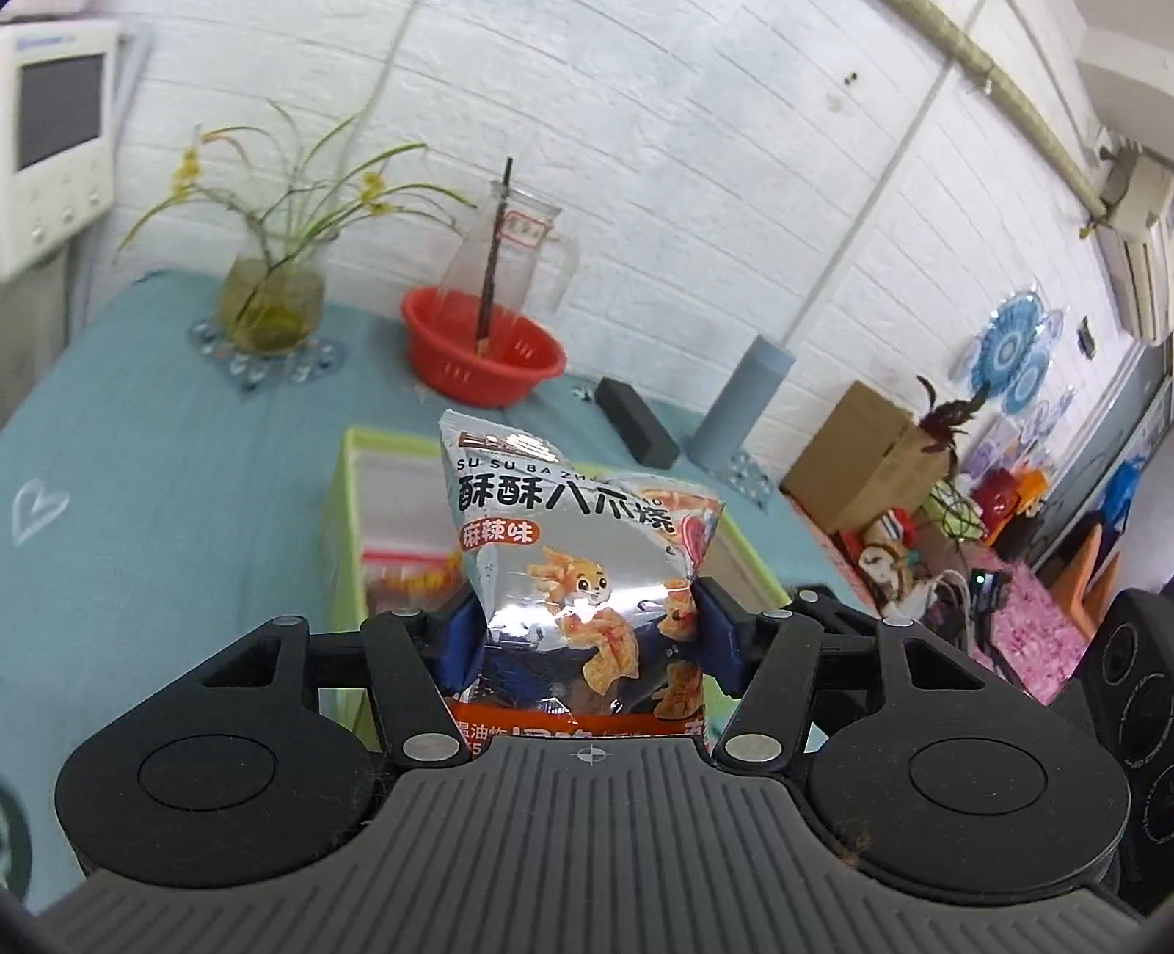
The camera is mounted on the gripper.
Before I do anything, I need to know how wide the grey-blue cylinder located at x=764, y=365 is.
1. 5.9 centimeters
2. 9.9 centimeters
1.
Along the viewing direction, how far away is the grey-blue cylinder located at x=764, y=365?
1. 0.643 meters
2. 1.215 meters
1.
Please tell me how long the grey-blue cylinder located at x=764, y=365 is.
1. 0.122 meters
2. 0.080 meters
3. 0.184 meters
3.
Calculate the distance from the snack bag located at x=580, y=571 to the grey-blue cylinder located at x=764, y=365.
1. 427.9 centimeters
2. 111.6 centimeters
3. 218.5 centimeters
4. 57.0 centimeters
4.
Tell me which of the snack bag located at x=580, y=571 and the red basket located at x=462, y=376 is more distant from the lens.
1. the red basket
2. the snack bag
1.
